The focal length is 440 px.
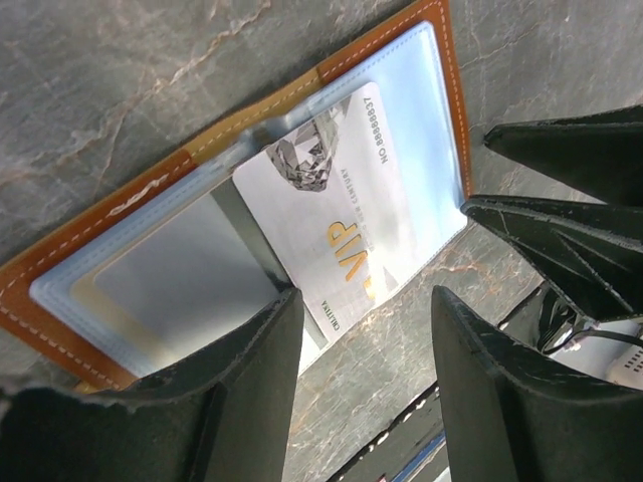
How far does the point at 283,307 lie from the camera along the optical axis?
123 millimetres

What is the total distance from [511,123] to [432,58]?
0.062 meters

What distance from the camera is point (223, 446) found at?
71 millimetres

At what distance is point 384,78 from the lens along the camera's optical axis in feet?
0.462

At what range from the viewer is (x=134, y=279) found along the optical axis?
0.120 meters

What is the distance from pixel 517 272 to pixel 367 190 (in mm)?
182

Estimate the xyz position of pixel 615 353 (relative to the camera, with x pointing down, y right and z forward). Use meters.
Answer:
(0.178, 0.461, 0.630)

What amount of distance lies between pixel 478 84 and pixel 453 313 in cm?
11.6

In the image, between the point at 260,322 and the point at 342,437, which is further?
the point at 342,437

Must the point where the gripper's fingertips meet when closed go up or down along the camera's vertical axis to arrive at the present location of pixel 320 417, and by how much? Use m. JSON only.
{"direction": "down", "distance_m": 0.066}

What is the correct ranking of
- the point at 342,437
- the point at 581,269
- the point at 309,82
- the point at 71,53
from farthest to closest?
the point at 342,437 → the point at 581,269 → the point at 309,82 → the point at 71,53

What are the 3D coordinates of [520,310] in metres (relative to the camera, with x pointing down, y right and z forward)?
(0.053, 0.153, 0.317)

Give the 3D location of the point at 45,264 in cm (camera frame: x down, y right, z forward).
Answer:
(0.6, -6.4, 10.9)

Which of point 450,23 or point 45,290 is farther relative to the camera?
point 450,23

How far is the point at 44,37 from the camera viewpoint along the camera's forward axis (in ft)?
0.309

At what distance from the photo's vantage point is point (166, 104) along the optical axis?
0.113 meters

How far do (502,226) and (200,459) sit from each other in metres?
0.156

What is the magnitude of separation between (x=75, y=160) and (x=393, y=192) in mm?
101

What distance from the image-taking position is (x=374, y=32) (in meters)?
0.137

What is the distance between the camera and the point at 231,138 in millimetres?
123

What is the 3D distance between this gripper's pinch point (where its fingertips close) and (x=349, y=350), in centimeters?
6.3

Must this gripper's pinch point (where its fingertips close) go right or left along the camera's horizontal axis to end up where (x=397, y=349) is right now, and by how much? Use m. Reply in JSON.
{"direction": "right", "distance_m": 0.026}

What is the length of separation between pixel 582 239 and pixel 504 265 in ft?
0.368

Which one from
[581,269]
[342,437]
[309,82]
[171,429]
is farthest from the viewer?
[342,437]

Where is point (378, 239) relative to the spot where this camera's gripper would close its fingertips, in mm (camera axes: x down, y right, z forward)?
(-20, 7, 19)

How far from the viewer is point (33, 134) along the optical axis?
3.93 inches
